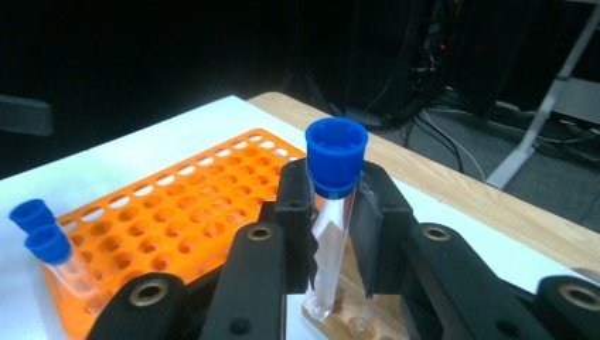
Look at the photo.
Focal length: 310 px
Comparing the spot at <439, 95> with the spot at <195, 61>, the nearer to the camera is the spot at <195, 61>.
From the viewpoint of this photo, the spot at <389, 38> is 4.5 ft away.
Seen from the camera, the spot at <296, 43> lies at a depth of 4.8 ft.
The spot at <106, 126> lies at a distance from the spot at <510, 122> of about 6.6 ft.
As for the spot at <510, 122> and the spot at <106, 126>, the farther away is the spot at <510, 122>.
